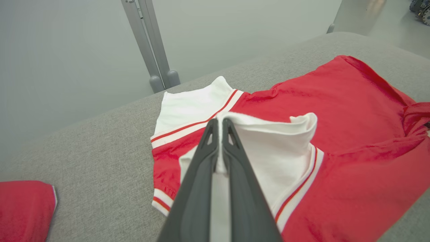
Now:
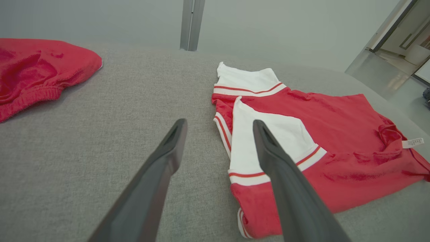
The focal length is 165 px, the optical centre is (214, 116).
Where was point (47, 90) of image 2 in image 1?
out of view
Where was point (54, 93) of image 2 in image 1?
out of view
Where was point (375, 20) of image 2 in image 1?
out of view
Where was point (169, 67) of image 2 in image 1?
[147, 149]
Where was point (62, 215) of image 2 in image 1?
out of view
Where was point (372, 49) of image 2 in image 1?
out of view
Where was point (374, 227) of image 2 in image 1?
out of view
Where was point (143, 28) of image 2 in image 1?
[99, 74]
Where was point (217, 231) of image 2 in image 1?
out of view
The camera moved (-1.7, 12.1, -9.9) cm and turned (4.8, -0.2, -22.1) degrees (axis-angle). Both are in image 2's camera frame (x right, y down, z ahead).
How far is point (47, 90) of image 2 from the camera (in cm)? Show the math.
Match in image 1: out of view, so can't triangulate
Depth by eye ≈ 18.6 cm
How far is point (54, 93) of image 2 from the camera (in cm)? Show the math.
Match in image 1: out of view, so can't triangulate
Depth by eye ≈ 19.1 cm
